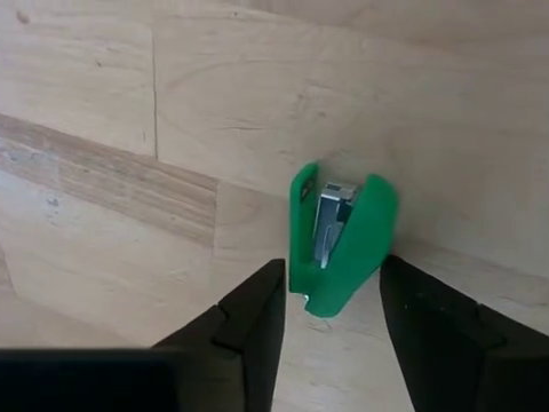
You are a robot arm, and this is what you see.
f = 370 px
I'm wondering how far the spot at pixel x=331, y=314 is from the small green stapler at x=339, y=239. [cm] No need to be exact.
2 centimeters
How far is the spot at pixel x=52, y=163 from me, looking through this camera (cm)? No need to be exact.
13 centimeters
I want to know how far the spot at pixel x=90, y=346 is from the spot at pixel x=52, y=163. [cm] No need to be exact.
9 centimeters
What's the range from the camera to the small green stapler at x=339, y=239 (cm)? No need to be exact.
9 centimeters
